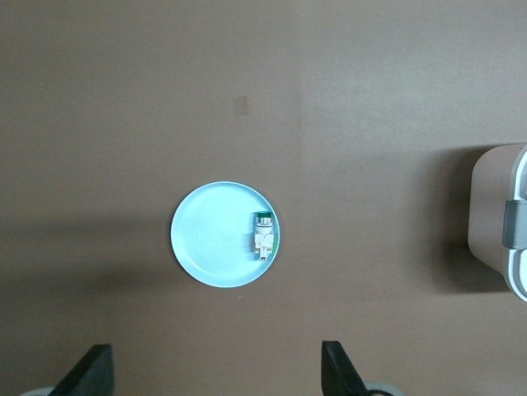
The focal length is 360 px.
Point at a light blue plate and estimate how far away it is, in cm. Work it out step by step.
Position in the image: (211, 240)
Endpoints: (170, 234), (279, 234)
Span in the image = 279 − 170 = 109 px
Physical span ≈ 18.7 cm
Depth = focal length × physical span ÷ span in the image = 360 × 18.7 ÷ 109 = 61.8 cm
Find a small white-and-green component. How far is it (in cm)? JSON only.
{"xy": [263, 237], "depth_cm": 58.4}
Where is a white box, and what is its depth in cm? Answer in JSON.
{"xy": [494, 221], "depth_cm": 50.9}
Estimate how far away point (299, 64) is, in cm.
56.6
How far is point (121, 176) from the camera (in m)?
0.603
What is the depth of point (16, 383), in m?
0.678
